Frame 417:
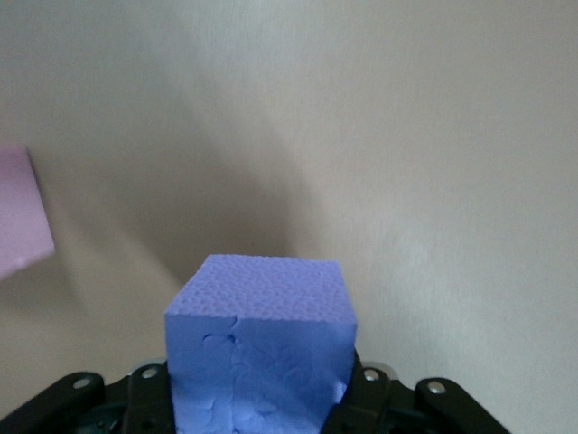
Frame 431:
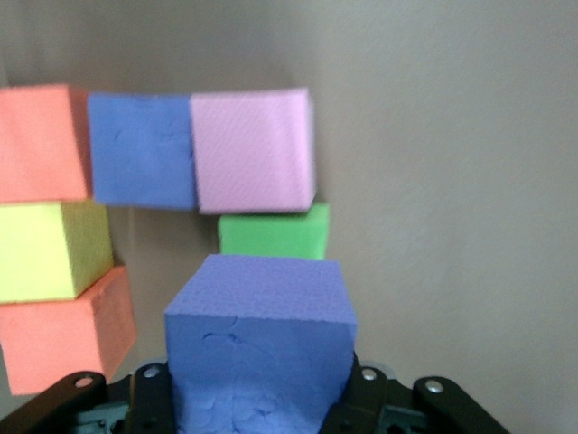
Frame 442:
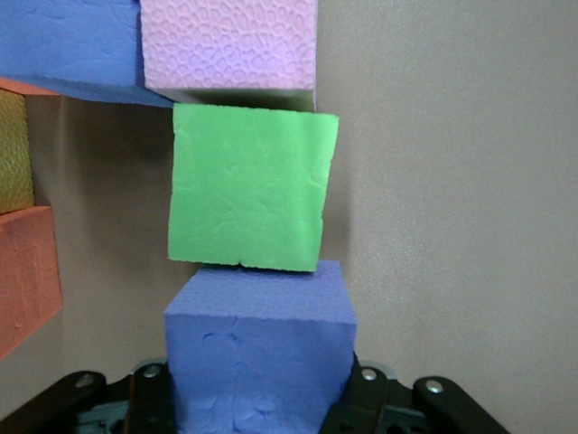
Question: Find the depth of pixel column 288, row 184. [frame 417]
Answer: Roughly 7.7 inches

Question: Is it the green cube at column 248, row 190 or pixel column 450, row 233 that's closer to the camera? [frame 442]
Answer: The green cube at column 248, row 190

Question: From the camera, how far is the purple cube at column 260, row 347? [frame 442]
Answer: Roughly 4.4 inches

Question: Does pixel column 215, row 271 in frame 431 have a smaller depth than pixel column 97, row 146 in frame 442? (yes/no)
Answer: Yes

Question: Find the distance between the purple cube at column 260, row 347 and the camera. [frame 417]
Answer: Roughly 4.1 inches

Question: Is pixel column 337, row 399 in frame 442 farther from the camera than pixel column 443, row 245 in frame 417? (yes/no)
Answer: No

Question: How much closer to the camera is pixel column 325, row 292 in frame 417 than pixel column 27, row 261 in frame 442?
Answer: 2.0 inches

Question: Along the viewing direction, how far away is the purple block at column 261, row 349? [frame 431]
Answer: Roughly 4.2 inches

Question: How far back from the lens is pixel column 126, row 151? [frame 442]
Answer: Roughly 7.4 inches

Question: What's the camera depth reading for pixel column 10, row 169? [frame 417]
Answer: Roughly 7.0 inches

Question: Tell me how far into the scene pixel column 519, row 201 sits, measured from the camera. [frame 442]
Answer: Roughly 7.2 inches

